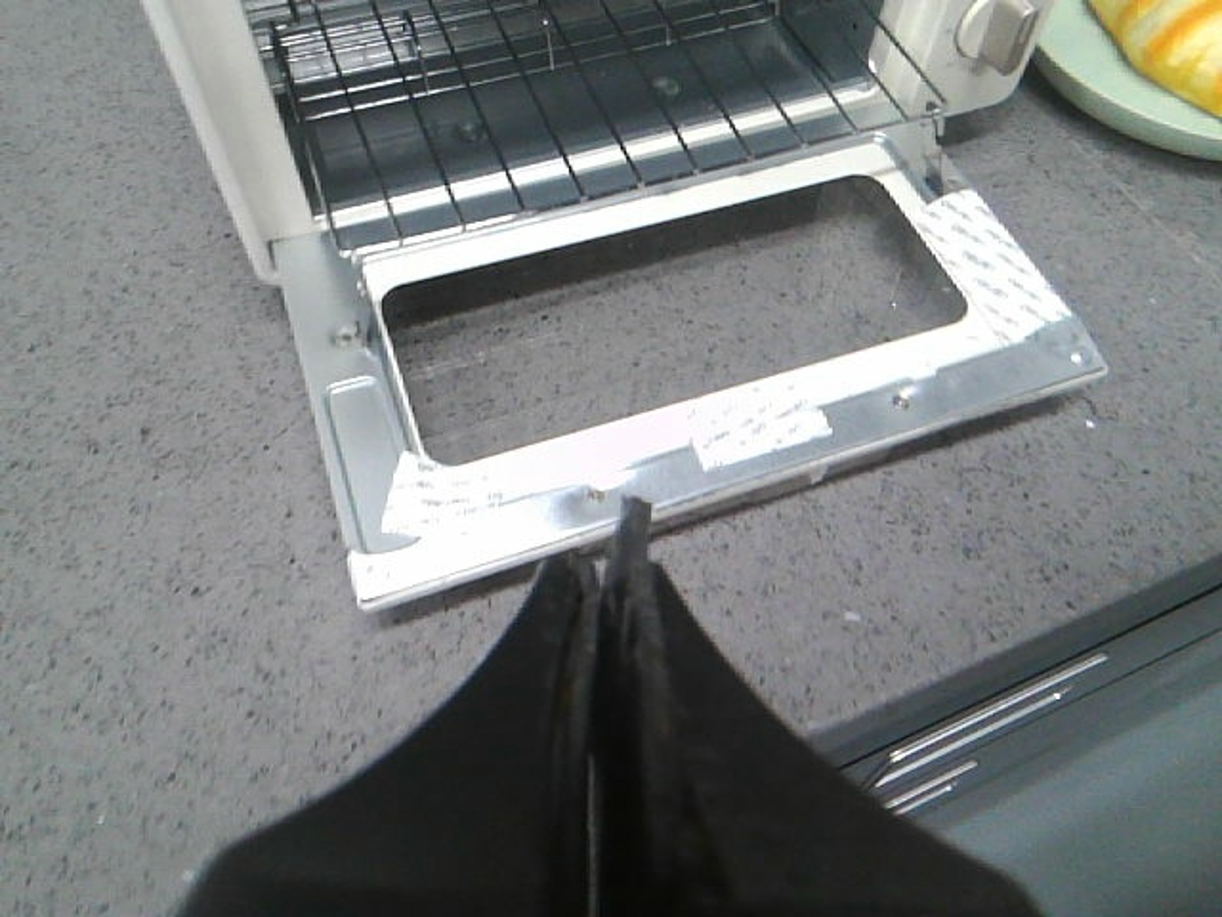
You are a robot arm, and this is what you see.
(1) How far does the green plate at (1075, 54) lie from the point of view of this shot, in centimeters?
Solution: 51.2
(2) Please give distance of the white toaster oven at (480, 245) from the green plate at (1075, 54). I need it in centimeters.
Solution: 35.6
